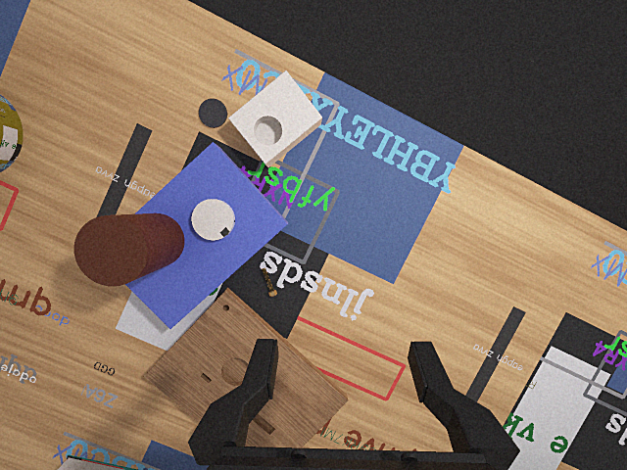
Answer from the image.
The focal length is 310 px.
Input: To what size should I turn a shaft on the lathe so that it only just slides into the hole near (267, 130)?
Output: 23 millimetres.
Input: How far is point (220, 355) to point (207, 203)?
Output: 138 millimetres.
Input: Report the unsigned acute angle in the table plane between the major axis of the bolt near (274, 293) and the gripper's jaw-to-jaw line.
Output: 70°.
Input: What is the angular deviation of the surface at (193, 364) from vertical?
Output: 90°.
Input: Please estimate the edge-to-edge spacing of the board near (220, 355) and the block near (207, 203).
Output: 7 millimetres.
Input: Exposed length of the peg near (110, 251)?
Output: 62 millimetres.
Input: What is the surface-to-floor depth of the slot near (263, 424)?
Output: 5 millimetres.
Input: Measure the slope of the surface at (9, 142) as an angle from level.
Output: 86°.
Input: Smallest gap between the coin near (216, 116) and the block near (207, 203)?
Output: 17 millimetres.
